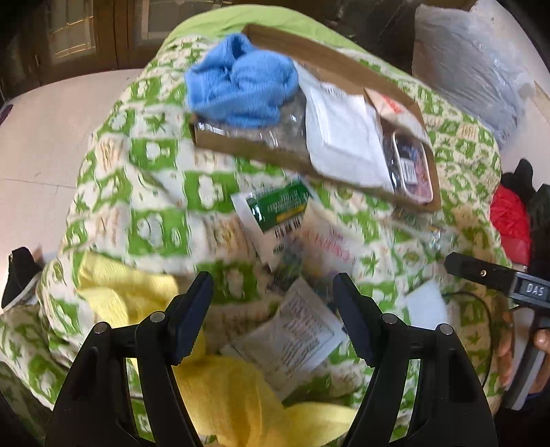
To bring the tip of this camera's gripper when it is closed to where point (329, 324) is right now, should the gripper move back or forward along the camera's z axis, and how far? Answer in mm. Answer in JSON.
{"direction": "forward", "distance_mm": 26}

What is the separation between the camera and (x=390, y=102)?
219 millimetres

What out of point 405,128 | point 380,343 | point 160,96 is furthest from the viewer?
point 405,128

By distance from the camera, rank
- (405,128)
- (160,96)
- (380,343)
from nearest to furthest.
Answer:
(380,343) < (160,96) < (405,128)

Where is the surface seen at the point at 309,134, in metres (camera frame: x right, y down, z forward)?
(0.028, -0.072, 0.155)

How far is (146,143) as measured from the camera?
14.7 cm

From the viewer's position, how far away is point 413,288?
20.0cm

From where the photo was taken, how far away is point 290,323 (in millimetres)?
146

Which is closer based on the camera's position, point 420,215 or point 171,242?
point 171,242

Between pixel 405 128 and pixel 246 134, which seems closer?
pixel 246 134

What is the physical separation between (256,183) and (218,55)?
0.395 feet

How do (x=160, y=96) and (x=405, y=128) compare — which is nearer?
(x=160, y=96)

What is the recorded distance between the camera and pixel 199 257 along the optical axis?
0.14 meters

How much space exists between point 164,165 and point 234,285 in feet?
0.35

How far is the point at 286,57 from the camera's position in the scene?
135 millimetres

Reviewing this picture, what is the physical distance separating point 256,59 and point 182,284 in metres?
0.17

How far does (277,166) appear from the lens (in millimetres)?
186

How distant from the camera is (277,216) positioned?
0.17 meters

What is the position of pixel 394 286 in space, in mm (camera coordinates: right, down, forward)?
(125, 63, 188)

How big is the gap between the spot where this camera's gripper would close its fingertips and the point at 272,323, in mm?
37

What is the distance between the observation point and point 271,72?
0.424ft

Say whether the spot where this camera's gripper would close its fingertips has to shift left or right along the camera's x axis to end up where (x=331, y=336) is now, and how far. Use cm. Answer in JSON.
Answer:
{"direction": "right", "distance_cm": 4.8}

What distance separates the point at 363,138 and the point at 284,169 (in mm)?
96

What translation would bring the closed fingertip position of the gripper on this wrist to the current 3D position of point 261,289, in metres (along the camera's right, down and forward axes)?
(-0.008, 0.011, 0.018)

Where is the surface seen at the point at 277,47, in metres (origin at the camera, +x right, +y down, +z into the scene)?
(0.005, -0.241, 0.212)

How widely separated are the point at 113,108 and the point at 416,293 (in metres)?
0.42

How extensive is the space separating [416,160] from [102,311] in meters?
0.34
